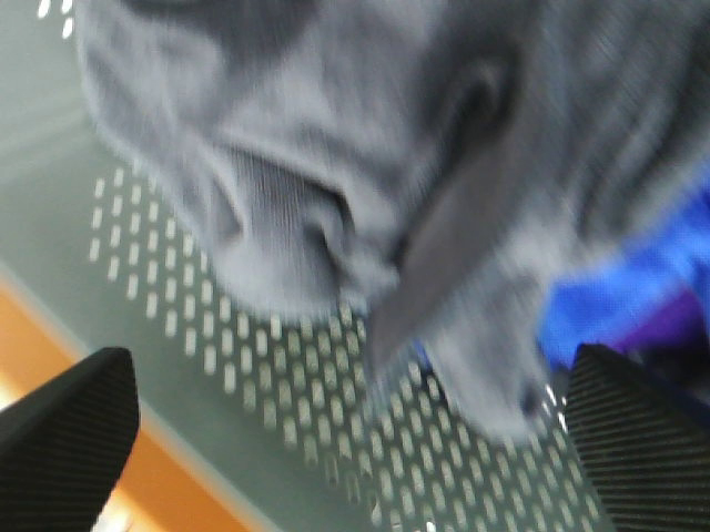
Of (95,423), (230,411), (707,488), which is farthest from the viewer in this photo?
(230,411)

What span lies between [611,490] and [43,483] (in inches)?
3.94

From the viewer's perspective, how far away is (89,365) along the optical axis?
105 mm

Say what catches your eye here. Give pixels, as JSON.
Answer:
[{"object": "blue cloth", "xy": [626, 289]}, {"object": "perforated basket", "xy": [221, 365]}, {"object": "towel", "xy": [333, 166]}]

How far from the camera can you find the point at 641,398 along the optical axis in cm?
9.5

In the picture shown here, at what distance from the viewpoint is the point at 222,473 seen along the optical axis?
0.433 meters

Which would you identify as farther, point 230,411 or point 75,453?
point 230,411

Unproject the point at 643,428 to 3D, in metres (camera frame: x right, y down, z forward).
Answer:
(0.050, 0.032, 0.095)

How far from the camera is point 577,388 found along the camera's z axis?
4.65 inches

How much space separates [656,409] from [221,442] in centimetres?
40.8

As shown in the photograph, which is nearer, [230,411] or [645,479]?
[645,479]

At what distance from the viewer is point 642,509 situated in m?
0.096

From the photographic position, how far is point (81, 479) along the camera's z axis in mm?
98

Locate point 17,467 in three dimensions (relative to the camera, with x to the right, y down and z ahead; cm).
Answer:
(-4.8, 3.3, 8.0)

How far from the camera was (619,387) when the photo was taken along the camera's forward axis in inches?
3.99

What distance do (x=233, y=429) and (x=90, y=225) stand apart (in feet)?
0.700

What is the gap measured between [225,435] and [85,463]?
371mm

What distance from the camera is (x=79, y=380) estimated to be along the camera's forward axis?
0.099 meters
